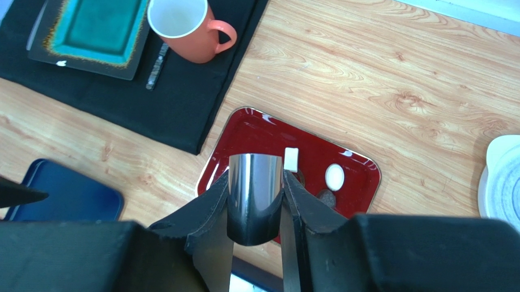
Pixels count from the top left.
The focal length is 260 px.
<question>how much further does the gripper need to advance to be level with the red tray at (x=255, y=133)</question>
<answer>approximately 19.4 centimeters</answer>
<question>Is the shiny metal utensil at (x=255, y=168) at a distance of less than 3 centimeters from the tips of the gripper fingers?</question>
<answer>no</answer>
